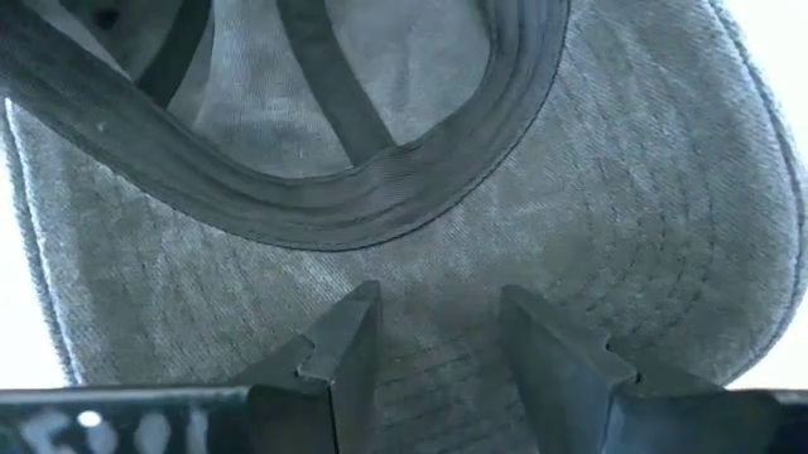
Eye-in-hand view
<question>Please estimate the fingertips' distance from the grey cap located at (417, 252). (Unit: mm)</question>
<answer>15 millimeters</answer>
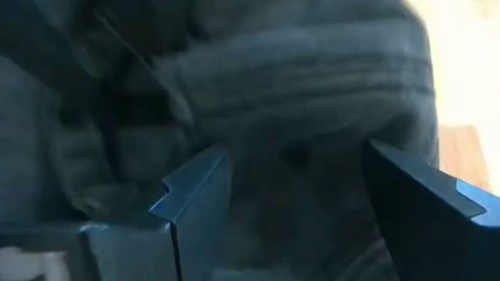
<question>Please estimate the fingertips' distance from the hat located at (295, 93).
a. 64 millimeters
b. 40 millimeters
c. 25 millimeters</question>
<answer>c</answer>
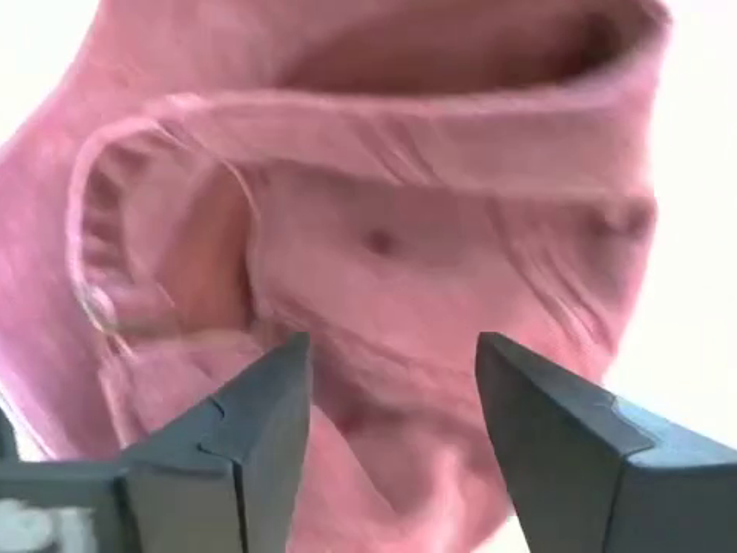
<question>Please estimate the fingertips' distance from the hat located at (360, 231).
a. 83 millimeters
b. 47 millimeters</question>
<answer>b</answer>
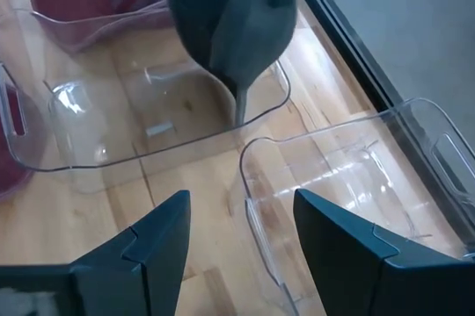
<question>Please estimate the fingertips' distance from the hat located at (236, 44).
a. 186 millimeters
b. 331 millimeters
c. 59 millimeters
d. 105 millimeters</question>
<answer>a</answer>
